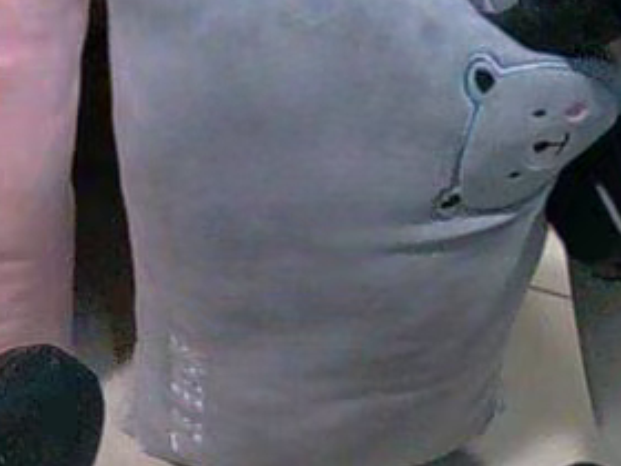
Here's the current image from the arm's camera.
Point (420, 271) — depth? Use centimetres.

42.6

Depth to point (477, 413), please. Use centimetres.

57.8

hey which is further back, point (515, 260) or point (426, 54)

point (515, 260)

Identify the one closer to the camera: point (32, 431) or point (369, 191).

point (32, 431)

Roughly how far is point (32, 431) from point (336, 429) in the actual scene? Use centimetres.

47.7

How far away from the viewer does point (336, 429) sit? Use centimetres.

54.1

